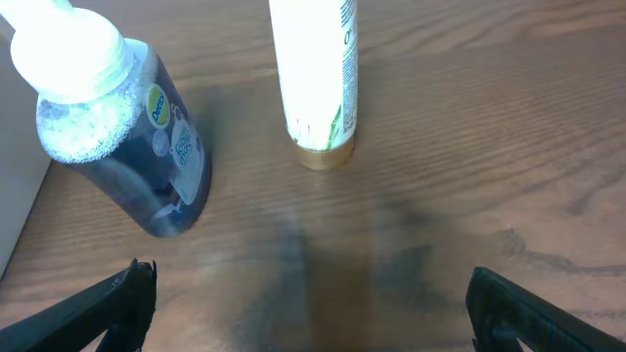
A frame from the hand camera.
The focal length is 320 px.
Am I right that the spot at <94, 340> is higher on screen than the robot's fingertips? No.
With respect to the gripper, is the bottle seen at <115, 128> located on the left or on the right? Should be left.
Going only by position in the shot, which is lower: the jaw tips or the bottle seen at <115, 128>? The jaw tips are lower in the shot.
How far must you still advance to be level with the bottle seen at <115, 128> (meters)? The bottle seen at <115, 128>: 0.066 m.
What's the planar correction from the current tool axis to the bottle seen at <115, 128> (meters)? Shift 0.088 m left and 0.031 m up.
